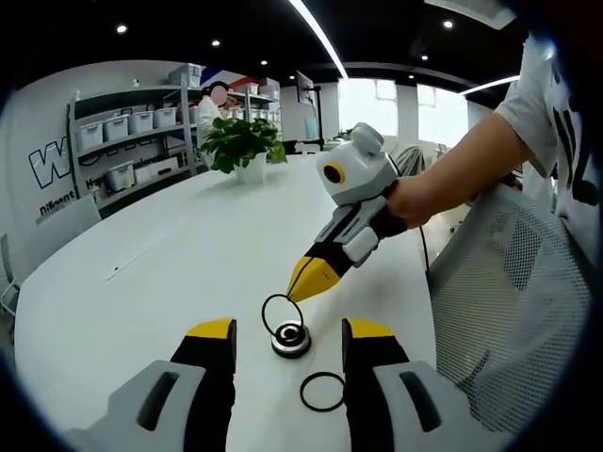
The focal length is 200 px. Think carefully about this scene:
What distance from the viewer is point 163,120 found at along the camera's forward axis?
5.327 ft

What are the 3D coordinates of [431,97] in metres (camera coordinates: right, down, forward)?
(3.654, -3.613, 3.626)

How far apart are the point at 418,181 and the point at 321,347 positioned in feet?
0.73

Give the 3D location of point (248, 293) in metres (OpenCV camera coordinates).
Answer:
(-0.071, 0.092, 0.271)

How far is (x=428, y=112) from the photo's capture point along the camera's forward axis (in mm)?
3865

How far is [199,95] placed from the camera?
7.316 feet

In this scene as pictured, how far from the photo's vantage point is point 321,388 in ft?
0.48

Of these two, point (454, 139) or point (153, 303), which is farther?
point (454, 139)

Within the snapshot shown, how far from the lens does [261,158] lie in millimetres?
804

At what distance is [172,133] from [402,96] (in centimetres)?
546.0

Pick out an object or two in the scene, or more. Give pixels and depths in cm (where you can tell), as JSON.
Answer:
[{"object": "wheel", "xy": [290, 342], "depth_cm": 18.1}, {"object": "held ring", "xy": [263, 312]}]

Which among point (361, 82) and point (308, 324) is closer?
point (308, 324)

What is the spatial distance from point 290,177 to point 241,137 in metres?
0.28

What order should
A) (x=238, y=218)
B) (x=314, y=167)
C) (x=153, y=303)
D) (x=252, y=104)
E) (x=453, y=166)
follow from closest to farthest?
(x=453, y=166), (x=153, y=303), (x=238, y=218), (x=314, y=167), (x=252, y=104)

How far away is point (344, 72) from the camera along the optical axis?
3689mm

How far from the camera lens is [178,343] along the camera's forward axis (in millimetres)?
186

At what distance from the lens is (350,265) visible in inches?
7.23

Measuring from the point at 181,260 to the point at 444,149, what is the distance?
18.407 feet
